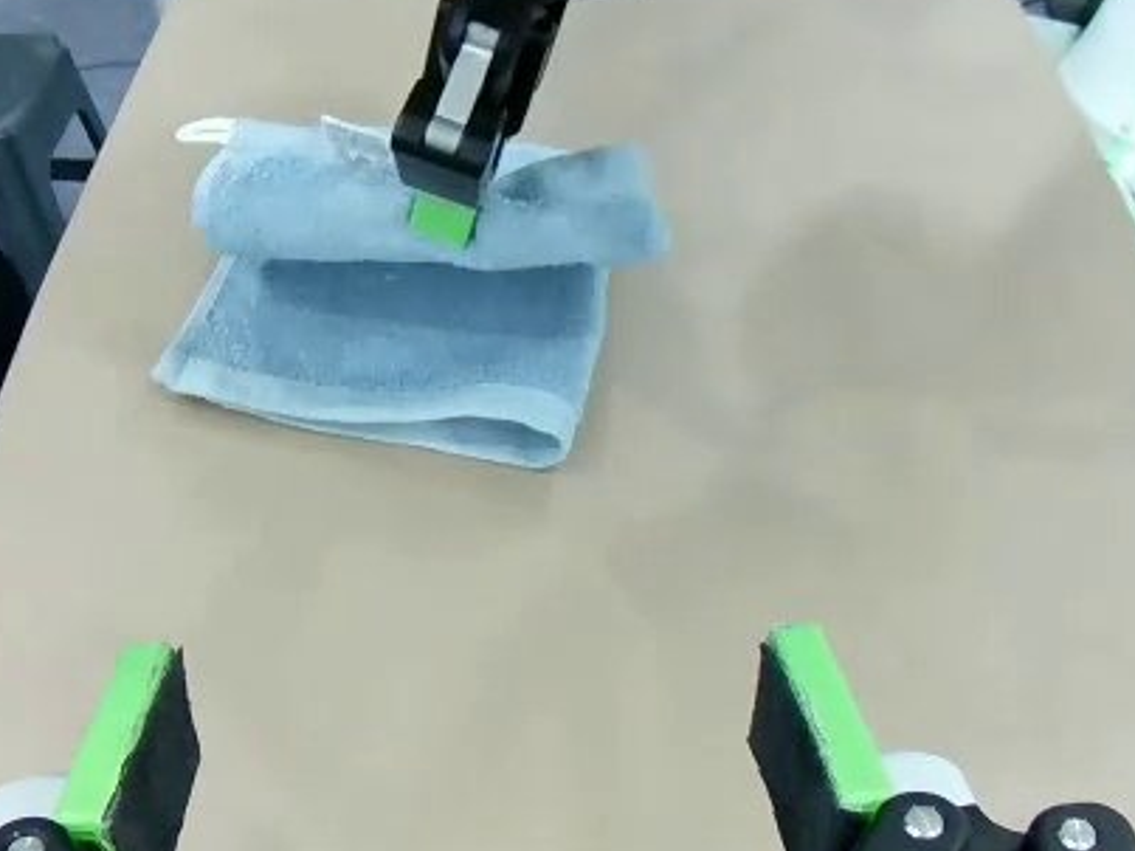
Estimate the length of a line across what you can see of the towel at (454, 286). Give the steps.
Real size ≈ 17.1 cm
Endpoints: (209, 244), (603, 312)
Size in the image = √((603 − 209)² + (312 − 244)²) = 400 px
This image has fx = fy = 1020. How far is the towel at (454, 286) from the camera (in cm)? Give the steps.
Depth = focal length × real size ÷ size in the image = 1020 × 17.1 ÷ 400 = 43.6 cm
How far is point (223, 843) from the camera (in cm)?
31.5
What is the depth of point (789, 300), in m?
0.469
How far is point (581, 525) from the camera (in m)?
0.394
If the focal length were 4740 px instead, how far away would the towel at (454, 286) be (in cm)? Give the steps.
Depth = focal length × real size ÷ size in the image = 4740 × 17.1 ÷ 400 = 202.6 cm
